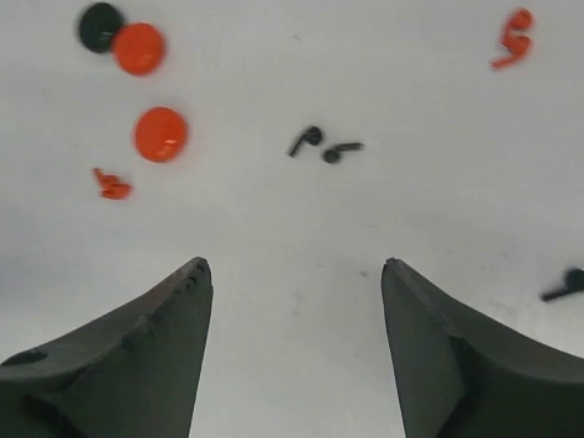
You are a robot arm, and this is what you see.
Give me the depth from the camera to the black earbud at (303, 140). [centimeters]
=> 38.8 centimeters
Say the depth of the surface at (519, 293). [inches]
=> 13.0 inches
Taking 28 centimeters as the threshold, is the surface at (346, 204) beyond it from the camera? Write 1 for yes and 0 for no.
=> 1
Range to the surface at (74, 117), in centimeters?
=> 47.0 centimeters
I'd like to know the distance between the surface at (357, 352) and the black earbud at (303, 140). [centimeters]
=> 17.0 centimeters
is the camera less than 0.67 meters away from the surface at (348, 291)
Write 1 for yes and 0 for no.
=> 1
